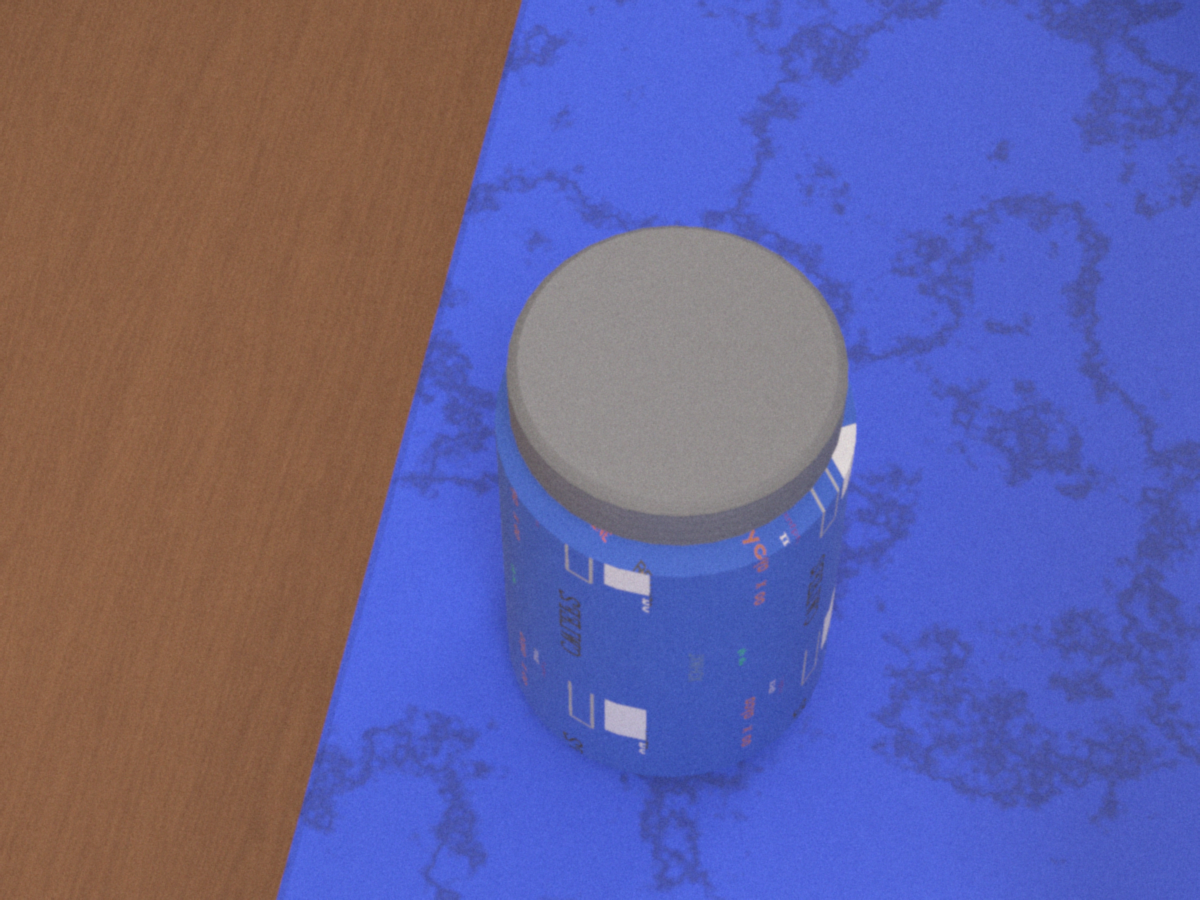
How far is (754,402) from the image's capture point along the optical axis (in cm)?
54.4

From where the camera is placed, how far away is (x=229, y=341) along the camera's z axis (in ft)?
5.928

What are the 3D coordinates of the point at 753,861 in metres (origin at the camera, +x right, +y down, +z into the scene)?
(0.032, 0.085, 0.623)

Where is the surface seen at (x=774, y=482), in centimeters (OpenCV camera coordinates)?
(3.1, 0.6, 53.7)

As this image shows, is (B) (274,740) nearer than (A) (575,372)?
No

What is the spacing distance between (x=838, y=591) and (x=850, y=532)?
1.5 cm

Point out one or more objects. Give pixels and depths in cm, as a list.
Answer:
- jar [672, 497]: 53.5 cm

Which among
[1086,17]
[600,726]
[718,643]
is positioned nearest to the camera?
[718,643]

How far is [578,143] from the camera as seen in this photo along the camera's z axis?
71.5 centimetres

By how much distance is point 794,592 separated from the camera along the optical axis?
22.57 inches

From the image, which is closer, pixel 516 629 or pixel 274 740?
pixel 516 629

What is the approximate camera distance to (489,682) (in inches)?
25.33

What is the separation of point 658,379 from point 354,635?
13.2cm

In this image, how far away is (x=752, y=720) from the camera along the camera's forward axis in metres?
0.612

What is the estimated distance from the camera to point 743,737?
0.617 m

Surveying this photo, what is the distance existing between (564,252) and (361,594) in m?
0.099

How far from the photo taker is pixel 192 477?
1.759 meters

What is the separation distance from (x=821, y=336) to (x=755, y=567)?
0.044 m
